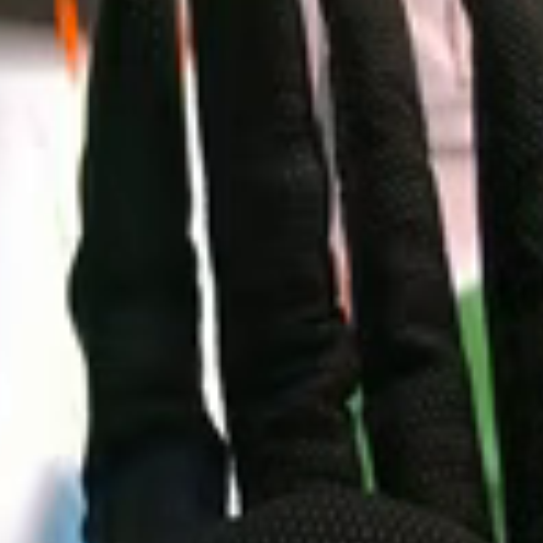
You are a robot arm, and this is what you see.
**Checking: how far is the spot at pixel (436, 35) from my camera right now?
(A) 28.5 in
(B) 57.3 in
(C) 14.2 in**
A

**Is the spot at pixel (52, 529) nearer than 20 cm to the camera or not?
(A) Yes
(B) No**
B

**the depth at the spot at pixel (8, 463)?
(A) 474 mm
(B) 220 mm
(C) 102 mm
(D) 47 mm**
B

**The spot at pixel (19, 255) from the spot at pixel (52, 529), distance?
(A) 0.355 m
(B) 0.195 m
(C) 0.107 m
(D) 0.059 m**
D

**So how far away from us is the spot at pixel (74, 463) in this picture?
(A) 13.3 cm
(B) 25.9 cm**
B

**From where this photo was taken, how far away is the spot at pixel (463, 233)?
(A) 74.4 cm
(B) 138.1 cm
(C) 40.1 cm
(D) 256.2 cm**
A

